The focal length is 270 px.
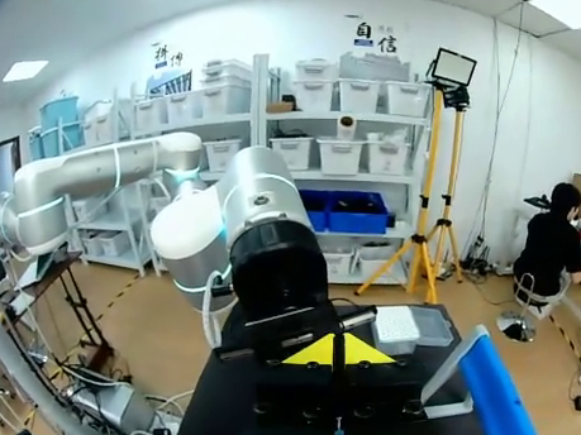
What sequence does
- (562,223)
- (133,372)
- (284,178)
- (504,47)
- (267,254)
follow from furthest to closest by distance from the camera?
(504,47) > (133,372) > (562,223) > (284,178) > (267,254)

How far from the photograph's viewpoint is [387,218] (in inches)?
69.10

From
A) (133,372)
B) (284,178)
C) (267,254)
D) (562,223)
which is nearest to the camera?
(267,254)

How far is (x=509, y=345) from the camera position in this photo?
1216mm

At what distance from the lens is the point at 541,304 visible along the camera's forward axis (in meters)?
1.091

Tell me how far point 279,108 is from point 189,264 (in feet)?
5.223

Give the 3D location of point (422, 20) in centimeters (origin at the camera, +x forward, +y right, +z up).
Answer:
(168.0, 103.8, 180.0)

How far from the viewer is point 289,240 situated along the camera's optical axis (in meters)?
0.166

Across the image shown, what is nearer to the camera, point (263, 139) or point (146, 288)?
point (263, 139)

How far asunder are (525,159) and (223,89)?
2.806m

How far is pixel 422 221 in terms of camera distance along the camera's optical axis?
1673 millimetres

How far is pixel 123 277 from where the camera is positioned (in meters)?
2.405

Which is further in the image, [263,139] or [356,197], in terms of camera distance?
[356,197]

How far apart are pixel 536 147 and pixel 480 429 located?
2792 mm

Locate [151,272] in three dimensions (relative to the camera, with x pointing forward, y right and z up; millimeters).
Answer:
(2486, -1481, -528)

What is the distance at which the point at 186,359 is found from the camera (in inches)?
57.56

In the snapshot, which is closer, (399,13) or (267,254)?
(267,254)

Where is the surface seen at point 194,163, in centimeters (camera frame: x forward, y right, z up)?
(64.2, -24.8, 13.7)

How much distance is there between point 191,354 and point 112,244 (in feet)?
5.873

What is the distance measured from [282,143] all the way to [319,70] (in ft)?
1.925

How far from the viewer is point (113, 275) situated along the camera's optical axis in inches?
96.23

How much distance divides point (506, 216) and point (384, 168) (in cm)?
161.7

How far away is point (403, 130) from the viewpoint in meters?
1.461
